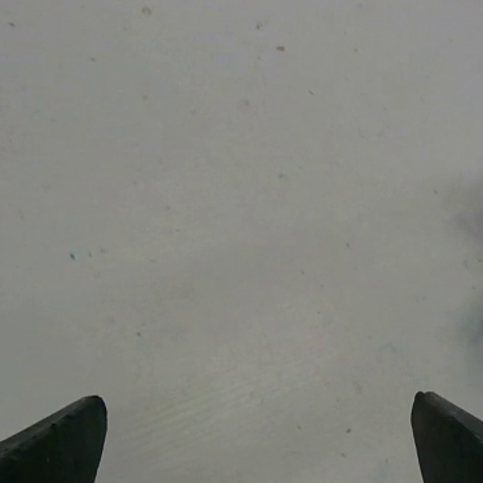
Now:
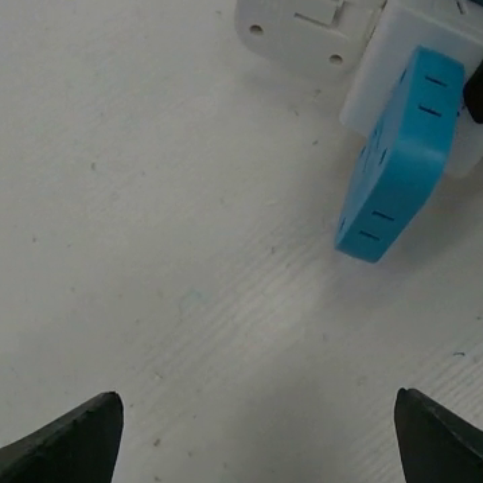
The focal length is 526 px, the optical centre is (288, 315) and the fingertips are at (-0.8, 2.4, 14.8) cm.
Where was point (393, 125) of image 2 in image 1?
out of view
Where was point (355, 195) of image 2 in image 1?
out of view
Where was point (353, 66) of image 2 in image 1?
out of view
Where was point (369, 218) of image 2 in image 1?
out of view
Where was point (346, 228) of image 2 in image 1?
out of view
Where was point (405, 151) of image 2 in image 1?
out of view
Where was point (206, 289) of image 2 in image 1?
[398, 346]
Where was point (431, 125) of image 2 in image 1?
out of view
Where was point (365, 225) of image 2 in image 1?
out of view
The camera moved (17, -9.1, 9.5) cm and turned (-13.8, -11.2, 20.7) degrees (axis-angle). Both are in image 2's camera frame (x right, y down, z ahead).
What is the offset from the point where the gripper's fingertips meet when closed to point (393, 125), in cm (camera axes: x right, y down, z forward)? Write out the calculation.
Same point in image 1: out of view, so can't triangulate
Estimated depth ~ 16.4 cm
Right of the camera = (x - centre x) * depth / focal length = (393 - 288) * 16.4 / 526 = 3.3 cm
Down from the camera = (y - centre y) * depth / focal length = (125 - 315) * 16.4 / 526 = -5.9 cm
From the fingertips = (right, down, depth) - fingertips = (3.3, -5.9, 16.4) - (-0.8, 2.4, 14.8) = (4.1, -8.3, 1.6) cm
Between the fingers? no
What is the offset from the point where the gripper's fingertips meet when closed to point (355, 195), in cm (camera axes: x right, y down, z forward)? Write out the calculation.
Same point in image 1: out of view, so can't triangulate
Estimated depth ~ 18.6 cm
Right of the camera = (x - centre x) * depth / focal length = (355 - 288) * 18.6 / 526 = 2.4 cm
Down from the camera = (y - centre y) * depth / focal length = (195 - 315) * 18.6 / 526 = -4.2 cm
From the fingertips = (right, down, depth) - fingertips = (2.4, -4.2, 18.6) - (-0.8, 2.4, 14.8) = (3.2, -6.6, 3.8) cm
Between the fingers? no
